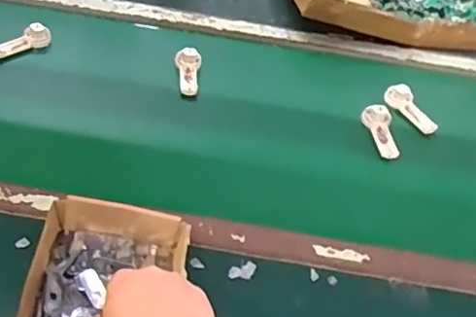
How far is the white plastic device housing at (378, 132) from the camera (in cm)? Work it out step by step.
Edge pixels: (369, 105), (397, 158)
True size ≈ 8.5 cm
Size in the image = √((397 - 369)² + (158 - 105)²) = 60 px
Focal length ≈ 580 px
Distance from the camera = focal length × true size / size in the image = 580 × 8.5 / 60 = 82.2 cm
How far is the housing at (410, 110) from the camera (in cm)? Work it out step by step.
Edge pixels: (388, 87), (434, 133)
True size ≈ 9.7 cm
Size in the image = √((434 - 388)² + (133 - 87)²) = 65 px
Distance from the camera = focal length × true size / size in the image = 580 × 9.7 / 65 = 86.6 cm
